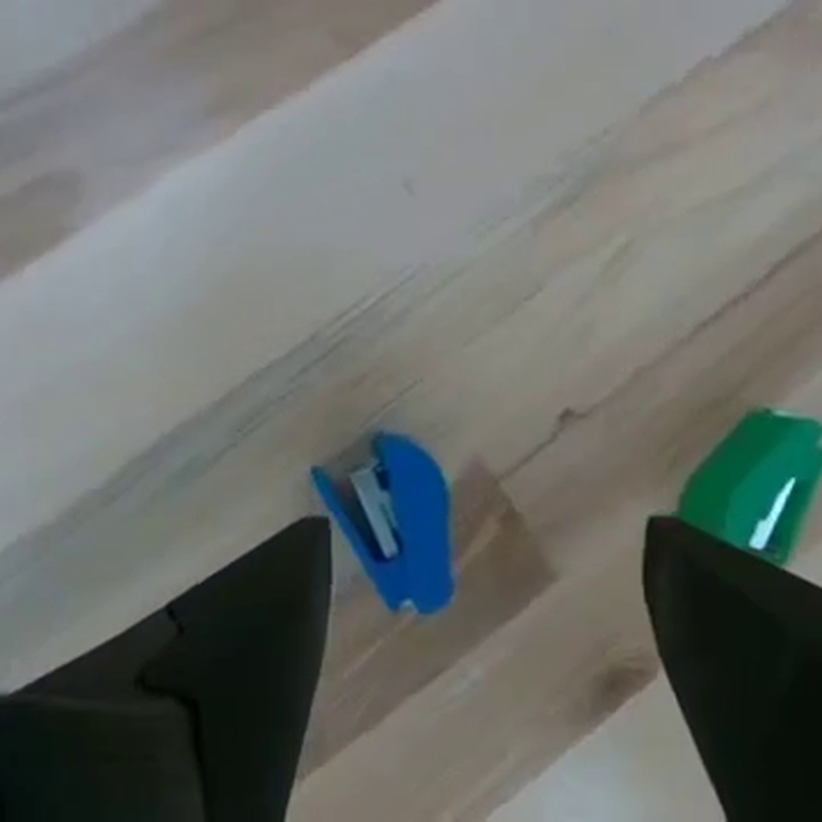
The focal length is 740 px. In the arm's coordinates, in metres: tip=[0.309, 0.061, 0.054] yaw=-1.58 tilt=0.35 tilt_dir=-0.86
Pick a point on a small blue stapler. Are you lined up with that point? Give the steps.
Small blue stapler: at (391, 505)
Where the gripper would land: (412, 481)
Gap right in the image ≈ -0.004 m
Gap up in the image ≈ -0.006 m
Image right, in the arm's axes = (cos(yaw), sin(yaw)) = (cos(-1.58), sin(-1.58)) = (-0.009, -1.000)
Image up, in the arm's axes = (-sin(yaw), cos(yaw)) = (1.000, -0.009)
Move = gap right × image right + gap up × image up = -0.004 × (-0.009, -1.000) + (-0.006) × (1.000, -0.009) = (-0.006, 0.004) m
Goal = tip + move = (0.309, 0.061) + (-0.006, 0.004) = (0.303, 0.065) m
Distance to move = √((-0.006)² + 0.004²) = 0.007 m
Lined up (within 0.02 m)? 0.007 < 0.02, so yes
